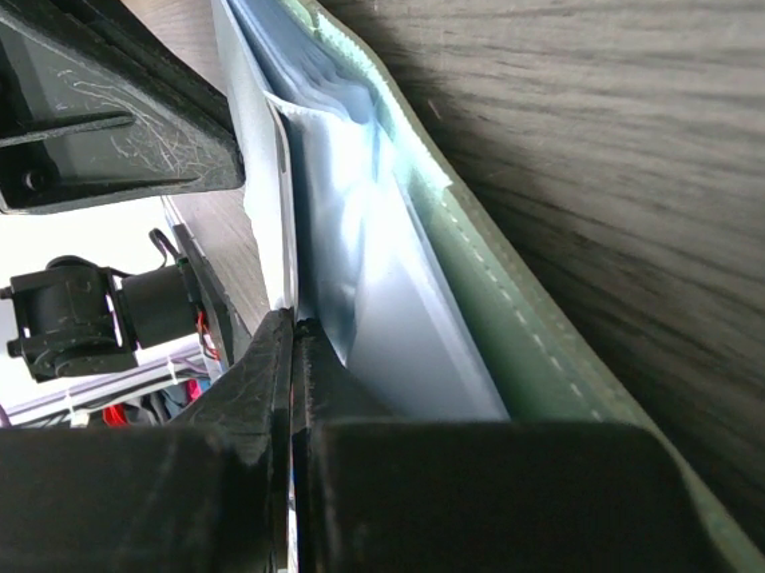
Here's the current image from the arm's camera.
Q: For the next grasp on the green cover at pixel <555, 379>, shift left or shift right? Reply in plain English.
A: To grasp the green cover at pixel <555, 379>, the jaws have to slide right.
